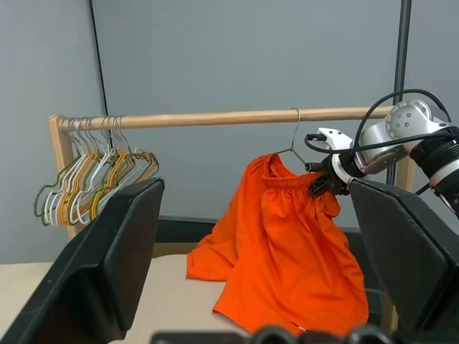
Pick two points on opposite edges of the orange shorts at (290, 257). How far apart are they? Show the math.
True span ≈ 36.8 cm
Opposite edges: (224, 214), (368, 309)
Span in pixels = sqrt((368 - 224)^2 + (309 - 214)^2) = 173 px
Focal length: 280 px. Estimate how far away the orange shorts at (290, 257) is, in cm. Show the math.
Depth = focal length * true span / span in pixels = 280 * 36.8 / 173 = 59.6 cm
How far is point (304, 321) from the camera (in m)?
0.435
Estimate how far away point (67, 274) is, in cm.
5.9
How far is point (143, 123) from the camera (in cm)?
61.5
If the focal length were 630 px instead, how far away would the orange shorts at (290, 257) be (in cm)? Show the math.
Depth = focal length * true span / span in pixels = 630 * 36.8 / 173 = 134.0 cm
